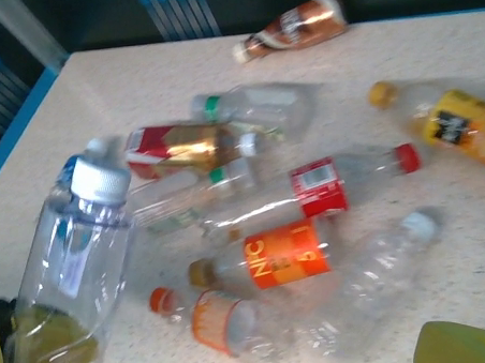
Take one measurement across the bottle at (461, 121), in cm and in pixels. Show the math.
True size: about 5.1 cm
Endpoints: (452, 146), (471, 96)
Size in pixels = sqrt((471 - 452)^2 + (146 - 96)^2) = 53 px
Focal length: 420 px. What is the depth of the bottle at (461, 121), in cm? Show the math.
Depth = focal length * true size / size in pixels = 420 * 5.1 / 53 = 40.4 cm
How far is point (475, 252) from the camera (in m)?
0.390
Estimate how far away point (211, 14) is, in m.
0.708
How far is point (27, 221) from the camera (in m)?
0.700
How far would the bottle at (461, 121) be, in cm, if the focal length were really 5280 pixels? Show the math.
Depth = focal length * true size / size in pixels = 5280 * 5.1 / 53 = 508.1 cm
